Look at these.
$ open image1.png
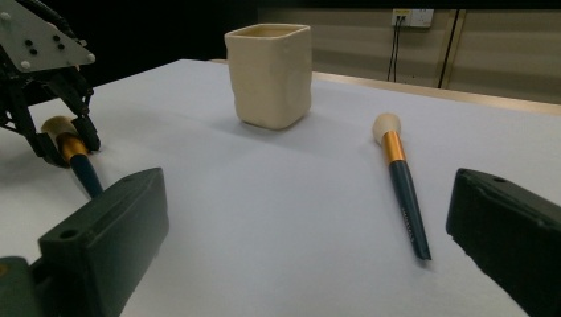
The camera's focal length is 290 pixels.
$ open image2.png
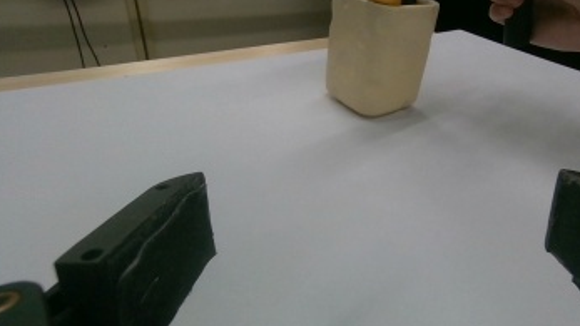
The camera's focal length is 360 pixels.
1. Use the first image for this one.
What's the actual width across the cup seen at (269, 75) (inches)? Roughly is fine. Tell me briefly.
About 4in across.
